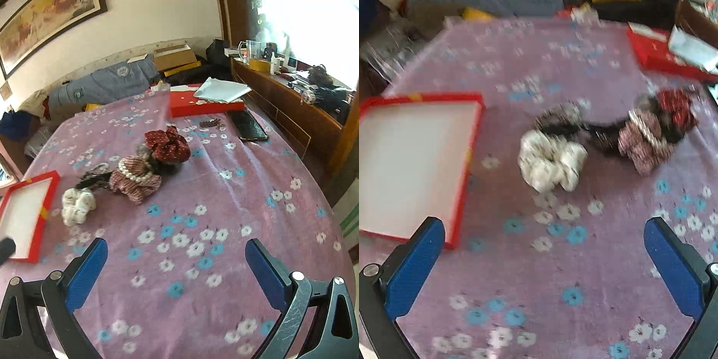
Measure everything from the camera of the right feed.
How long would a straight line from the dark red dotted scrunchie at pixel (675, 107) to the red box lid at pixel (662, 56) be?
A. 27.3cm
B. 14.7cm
A. 27.3cm
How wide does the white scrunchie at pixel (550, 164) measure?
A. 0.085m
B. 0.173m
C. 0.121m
A. 0.085m
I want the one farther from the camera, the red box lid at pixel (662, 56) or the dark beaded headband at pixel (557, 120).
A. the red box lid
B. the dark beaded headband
A. the red box lid
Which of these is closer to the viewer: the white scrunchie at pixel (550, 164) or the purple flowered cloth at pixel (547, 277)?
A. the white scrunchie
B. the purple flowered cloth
B. the purple flowered cloth
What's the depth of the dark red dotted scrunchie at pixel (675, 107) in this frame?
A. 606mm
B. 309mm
B. 309mm
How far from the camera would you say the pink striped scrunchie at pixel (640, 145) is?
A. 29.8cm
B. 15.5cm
A. 29.8cm
